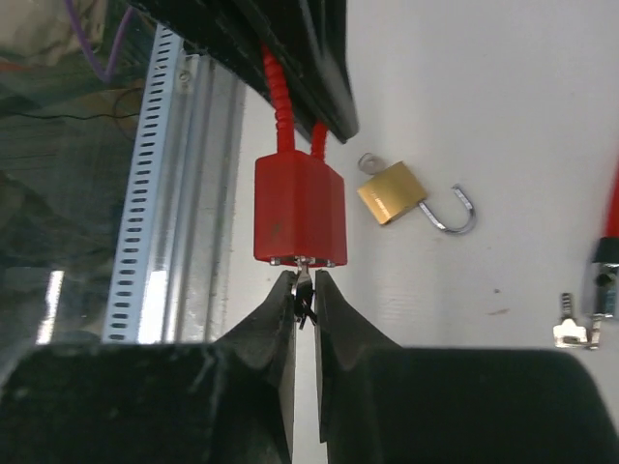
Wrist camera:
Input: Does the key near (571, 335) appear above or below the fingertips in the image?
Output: below
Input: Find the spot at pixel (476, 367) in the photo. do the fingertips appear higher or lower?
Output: higher
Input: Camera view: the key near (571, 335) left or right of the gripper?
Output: right
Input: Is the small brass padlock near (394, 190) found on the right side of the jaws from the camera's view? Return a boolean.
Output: true
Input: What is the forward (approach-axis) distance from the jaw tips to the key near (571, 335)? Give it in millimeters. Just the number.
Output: 36
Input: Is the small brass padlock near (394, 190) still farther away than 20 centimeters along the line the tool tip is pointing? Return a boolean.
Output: false
